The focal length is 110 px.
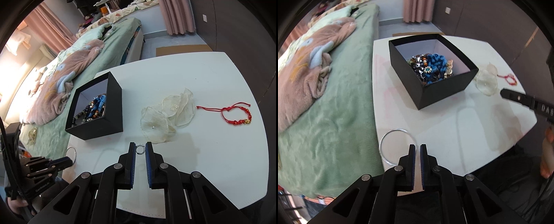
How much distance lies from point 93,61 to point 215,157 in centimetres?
60.2

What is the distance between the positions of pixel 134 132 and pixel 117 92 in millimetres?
95

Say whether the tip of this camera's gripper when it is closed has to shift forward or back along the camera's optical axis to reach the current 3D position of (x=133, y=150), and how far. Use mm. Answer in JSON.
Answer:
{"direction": "back", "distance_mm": 24}

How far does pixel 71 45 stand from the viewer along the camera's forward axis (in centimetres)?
129.6

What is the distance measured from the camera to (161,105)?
0.19 metres

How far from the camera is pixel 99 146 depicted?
0.20m

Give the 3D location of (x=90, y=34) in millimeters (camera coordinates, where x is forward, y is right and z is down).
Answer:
(605, -404, -697)

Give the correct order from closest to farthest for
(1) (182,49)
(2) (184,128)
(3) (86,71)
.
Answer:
1. (2) (184,128)
2. (3) (86,71)
3. (1) (182,49)

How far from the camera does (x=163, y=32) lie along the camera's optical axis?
47.12 inches

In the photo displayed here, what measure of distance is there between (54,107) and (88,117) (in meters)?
0.27

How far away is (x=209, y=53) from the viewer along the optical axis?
20.6cm

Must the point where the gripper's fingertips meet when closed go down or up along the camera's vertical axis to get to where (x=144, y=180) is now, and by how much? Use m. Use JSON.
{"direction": "down", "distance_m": 0.056}

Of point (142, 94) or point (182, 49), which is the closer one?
point (142, 94)

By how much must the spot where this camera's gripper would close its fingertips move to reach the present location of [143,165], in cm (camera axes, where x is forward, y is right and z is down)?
(2.2, 0.5, 3.6)

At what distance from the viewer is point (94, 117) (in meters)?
0.19

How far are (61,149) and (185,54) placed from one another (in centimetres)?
44.6

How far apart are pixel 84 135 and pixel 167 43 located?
4.821 feet

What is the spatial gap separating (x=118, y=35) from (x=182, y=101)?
773 mm

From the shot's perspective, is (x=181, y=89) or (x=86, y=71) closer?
(x=181, y=89)

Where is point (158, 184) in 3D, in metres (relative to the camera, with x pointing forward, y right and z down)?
(0.065, 0.014, 0.048)

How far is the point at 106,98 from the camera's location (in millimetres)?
165

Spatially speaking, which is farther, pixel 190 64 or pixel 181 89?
pixel 190 64

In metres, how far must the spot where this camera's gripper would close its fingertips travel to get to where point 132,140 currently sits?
0.05

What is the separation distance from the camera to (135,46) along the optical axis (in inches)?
32.74

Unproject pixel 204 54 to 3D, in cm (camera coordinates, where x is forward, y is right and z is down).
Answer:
(21.3, 17.8, -17.9)

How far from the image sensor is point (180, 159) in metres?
0.14

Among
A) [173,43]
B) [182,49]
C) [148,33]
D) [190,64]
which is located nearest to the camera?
[190,64]
